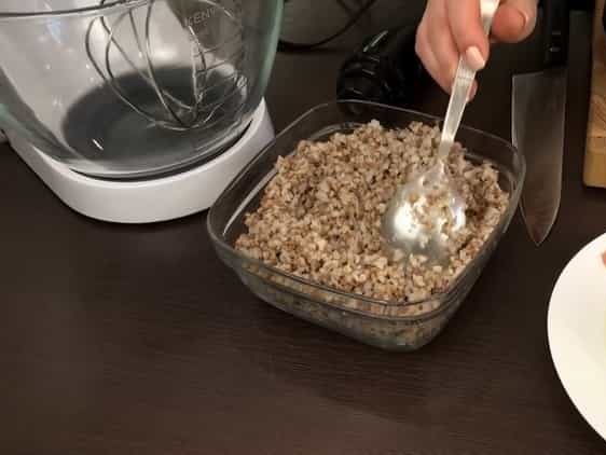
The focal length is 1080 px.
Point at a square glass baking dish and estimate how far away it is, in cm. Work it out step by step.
Pixel: (334, 301)
Endpoints: (211, 238), (507, 228)
Size in the image = sqrt((507 - 211)^2 + (238 - 228)^2) = 296 px
Real size: about 19.5 cm
Depth = focal length * real size / size in the image = 1080 * 19.5 / 296 = 71.1 cm
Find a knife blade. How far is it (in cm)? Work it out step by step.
Pixel: (539, 145)
Endpoints: (539, 71), (539, 244)
Size in the image = 244 - 71 = 173 px
Real size: about 13.9 cm
Depth = focal length * real size / size in the image = 1080 * 13.9 / 173 = 86.8 cm
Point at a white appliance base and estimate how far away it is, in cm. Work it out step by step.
Pixel: (155, 190)
Endpoints: (54, 192), (274, 136)
Size in the image = sqrt((274 - 54)^2 + (192 - 136)^2) = 227 px
Real size: about 17.0 cm
Depth = focal length * real size / size in the image = 1080 * 17.0 / 227 = 80.9 cm
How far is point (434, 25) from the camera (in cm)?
77.9
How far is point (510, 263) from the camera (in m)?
0.779
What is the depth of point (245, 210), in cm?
78.8
